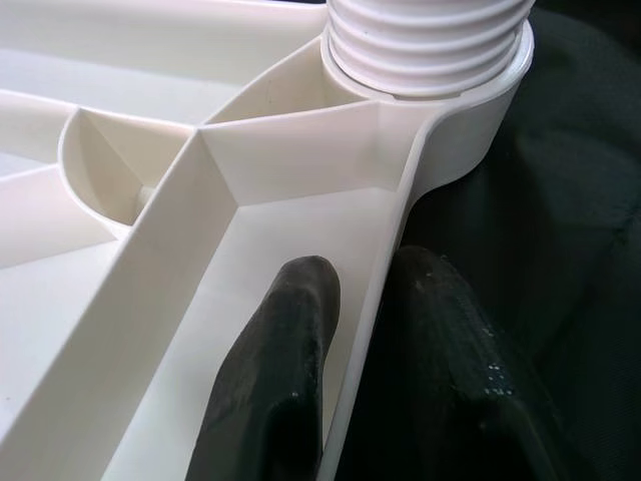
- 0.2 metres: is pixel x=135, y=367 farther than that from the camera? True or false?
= False
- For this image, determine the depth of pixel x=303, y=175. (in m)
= 0.129
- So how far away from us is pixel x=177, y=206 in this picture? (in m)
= 0.114
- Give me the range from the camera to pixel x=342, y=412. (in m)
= 0.070
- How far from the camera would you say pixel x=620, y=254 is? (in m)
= 0.110
